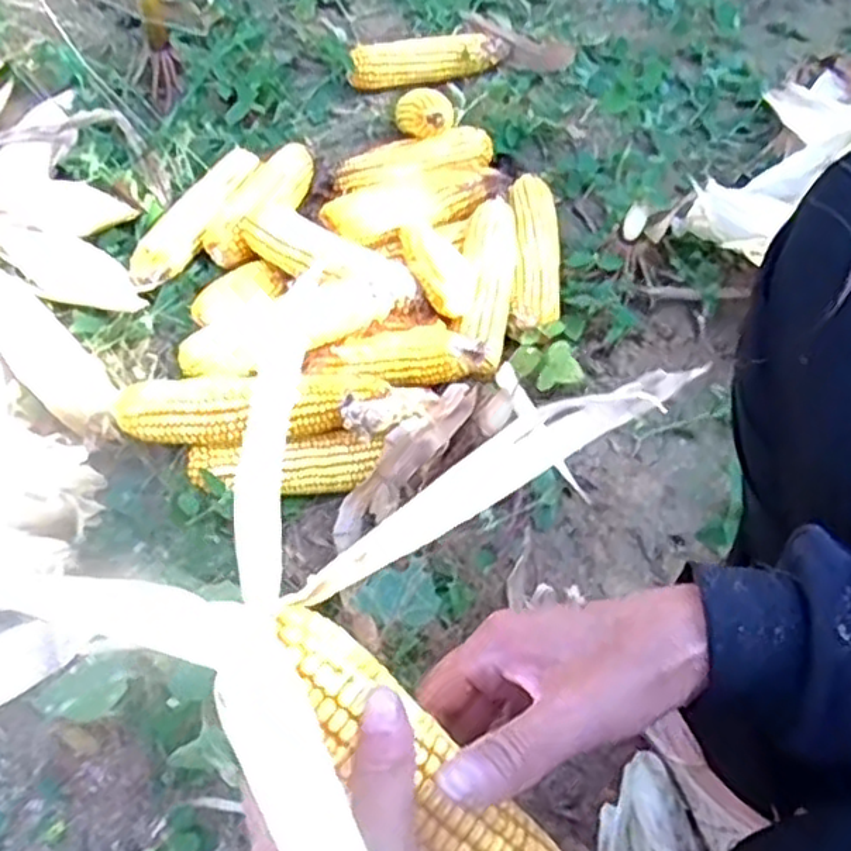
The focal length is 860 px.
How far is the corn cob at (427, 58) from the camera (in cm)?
107.5
